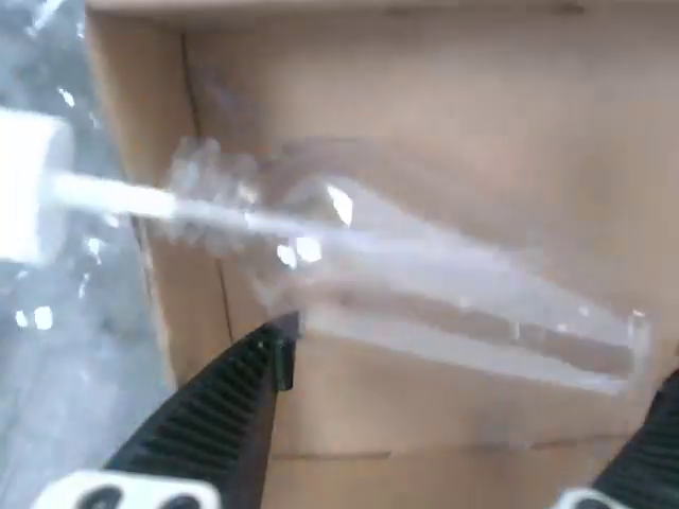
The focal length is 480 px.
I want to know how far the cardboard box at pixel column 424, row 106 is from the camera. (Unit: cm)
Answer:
It's about 15.9 cm away.
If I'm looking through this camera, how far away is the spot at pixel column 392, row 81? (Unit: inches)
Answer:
The spot at pixel column 392, row 81 sits about 6.1 in away.
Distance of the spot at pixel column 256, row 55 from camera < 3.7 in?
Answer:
no
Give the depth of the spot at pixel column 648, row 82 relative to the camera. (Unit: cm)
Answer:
Depth: 15.7 cm.
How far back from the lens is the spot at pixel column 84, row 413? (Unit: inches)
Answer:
6.7 in, roughly.
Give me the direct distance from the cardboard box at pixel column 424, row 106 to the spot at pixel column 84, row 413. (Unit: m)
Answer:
I get 0.160 m.
